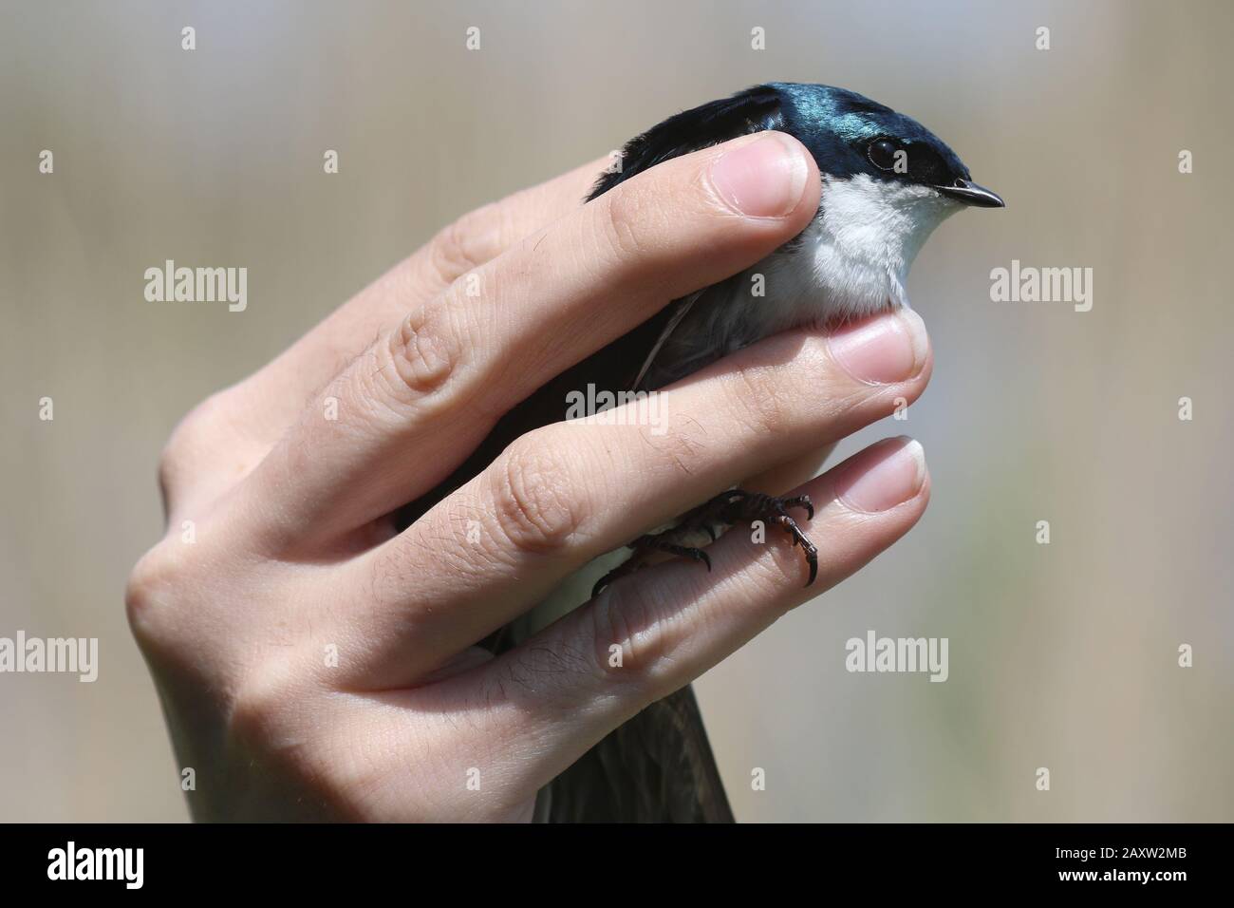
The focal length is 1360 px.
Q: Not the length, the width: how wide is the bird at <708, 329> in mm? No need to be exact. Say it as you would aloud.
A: thirty-five millimetres
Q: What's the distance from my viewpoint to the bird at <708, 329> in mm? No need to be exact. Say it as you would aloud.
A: one hundred eighty-three millimetres
